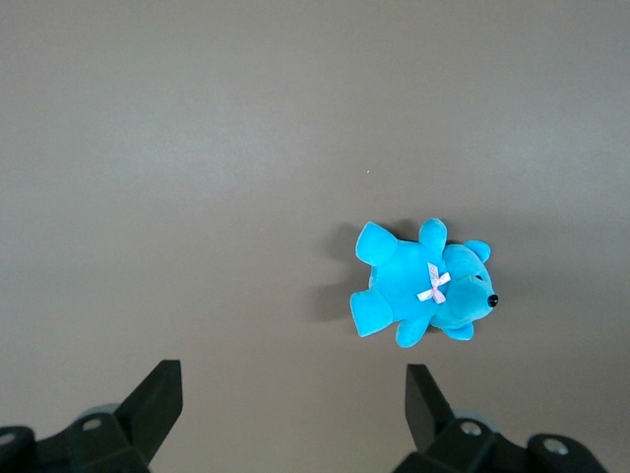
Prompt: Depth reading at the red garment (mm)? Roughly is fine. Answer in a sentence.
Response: I'd need a view that shows the red garment, and this one doesn't.

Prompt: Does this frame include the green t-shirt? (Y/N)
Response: N.

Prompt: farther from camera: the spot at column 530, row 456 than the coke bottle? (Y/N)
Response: I can't tell, because I don't see any coke bottle.

